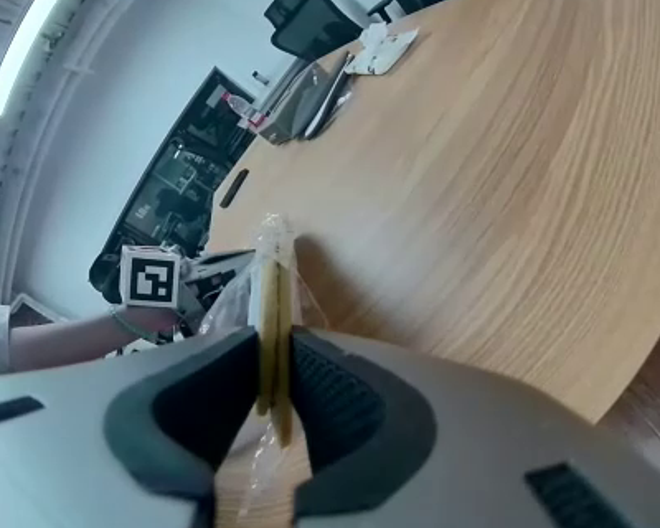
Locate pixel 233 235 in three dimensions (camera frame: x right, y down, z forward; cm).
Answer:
(-23.2, -6.5, 57.1)

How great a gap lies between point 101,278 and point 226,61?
8.263 feet

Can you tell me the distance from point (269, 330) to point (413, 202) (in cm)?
18.5

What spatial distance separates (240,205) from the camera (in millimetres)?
650

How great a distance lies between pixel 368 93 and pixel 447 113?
217 millimetres

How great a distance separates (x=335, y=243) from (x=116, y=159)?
3285 millimetres

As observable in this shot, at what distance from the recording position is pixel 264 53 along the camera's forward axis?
6.830 ft

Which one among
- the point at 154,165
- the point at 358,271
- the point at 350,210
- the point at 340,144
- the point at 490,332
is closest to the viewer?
the point at 490,332

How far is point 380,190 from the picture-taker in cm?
27.1

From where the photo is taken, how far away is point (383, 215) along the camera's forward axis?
0.253 metres

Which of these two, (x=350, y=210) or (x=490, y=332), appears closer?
(x=490, y=332)

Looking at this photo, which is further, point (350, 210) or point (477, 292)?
point (350, 210)

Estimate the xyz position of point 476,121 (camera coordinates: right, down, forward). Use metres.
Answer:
(0.147, -0.127, 0.207)

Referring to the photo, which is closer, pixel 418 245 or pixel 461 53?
pixel 418 245

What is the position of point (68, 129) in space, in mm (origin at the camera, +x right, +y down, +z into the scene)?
(-2977, -1427, 1602)

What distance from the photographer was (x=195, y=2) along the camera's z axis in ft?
4.750

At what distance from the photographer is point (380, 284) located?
0.221m

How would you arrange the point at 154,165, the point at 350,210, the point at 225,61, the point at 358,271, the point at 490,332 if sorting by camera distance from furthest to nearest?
the point at 154,165 → the point at 225,61 → the point at 350,210 → the point at 358,271 → the point at 490,332

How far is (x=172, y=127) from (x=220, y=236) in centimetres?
257.4

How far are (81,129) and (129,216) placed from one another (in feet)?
4.279

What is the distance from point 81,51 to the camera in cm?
97.0

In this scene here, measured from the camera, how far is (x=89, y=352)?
0.725 ft

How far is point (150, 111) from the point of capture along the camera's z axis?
1967 mm
